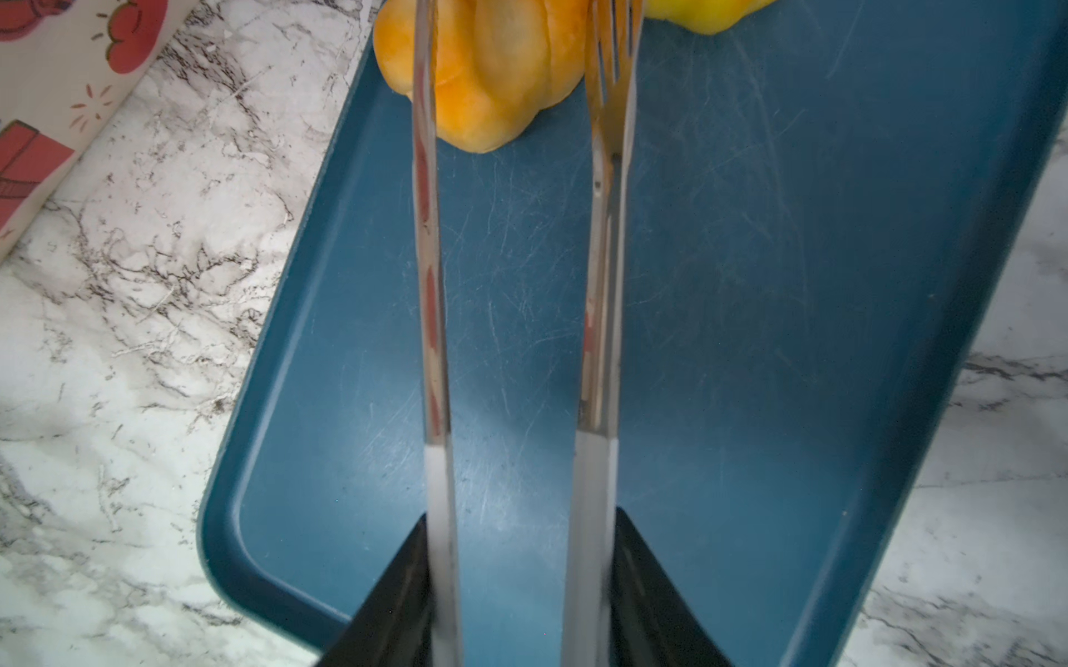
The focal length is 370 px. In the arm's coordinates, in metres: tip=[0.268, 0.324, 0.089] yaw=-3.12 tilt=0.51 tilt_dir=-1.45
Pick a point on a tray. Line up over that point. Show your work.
Tray: at (847, 130)
Going straight down, the gripper lands at: (531, 454)
Error right in the image ≈ 0.133 m
Error up in the image ≈ 0.131 m
Image right, in the arm's axes = (cos(yaw), sin(yaw)) = (cos(-3.12), sin(-3.12)) = (-1.000, -0.022)
Image up, in the arm's axes = (-sin(yaw), cos(yaw)) = (0.022, -1.000)
Move = error right × image right + error up × image up = 0.133 × (-1.000, -0.022) + 0.131 × (0.022, -1.000) = (-0.130, -0.134) m
Target = tip + move = (0.268, 0.324) + (-0.130, -0.134) = (0.138, 0.190) m
Distance to move = √((-0.130)² + (-0.134)²) = 0.187 m
Lined up before moving (within 0.02 m)? 0.187 ≥ 0.02, so no
